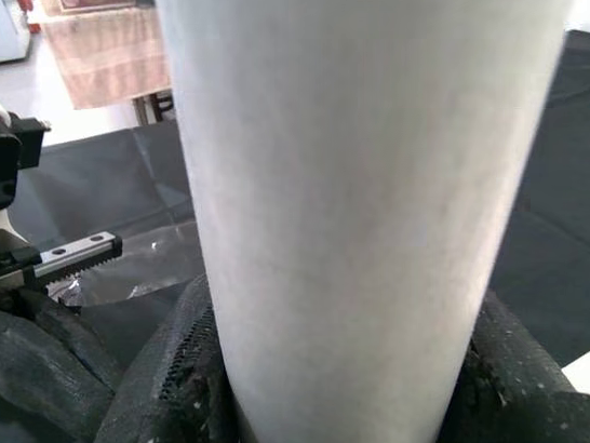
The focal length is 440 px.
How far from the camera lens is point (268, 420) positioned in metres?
0.059

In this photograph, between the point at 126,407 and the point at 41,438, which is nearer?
the point at 126,407

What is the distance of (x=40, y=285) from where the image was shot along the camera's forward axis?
0.607ft

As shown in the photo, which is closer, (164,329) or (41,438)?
(164,329)

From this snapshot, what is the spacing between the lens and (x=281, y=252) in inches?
1.94

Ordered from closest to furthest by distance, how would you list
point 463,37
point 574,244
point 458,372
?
point 463,37, point 458,372, point 574,244

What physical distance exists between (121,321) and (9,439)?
0.272 ft

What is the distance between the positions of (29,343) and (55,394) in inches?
0.85

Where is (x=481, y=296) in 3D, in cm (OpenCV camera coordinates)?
(2.4, 0.9, 5.5)

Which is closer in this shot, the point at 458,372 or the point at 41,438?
the point at 458,372

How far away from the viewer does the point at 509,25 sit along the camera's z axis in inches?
1.56

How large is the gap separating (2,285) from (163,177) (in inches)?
10.98

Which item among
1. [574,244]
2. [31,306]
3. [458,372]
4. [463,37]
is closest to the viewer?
[463,37]

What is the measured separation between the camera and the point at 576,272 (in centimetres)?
32.1

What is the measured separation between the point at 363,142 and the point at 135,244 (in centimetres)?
33.7

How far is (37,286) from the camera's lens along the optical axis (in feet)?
0.600

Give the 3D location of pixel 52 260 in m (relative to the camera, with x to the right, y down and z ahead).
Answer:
(-0.107, 0.017, 0.191)

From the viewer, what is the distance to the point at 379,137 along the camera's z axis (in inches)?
1.67

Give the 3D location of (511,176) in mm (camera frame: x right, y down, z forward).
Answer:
(25, -5, 51)

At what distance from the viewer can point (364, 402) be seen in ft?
0.179

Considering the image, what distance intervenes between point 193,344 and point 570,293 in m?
0.317

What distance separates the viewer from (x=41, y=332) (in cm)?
15.6

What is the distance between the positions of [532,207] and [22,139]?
1.263ft
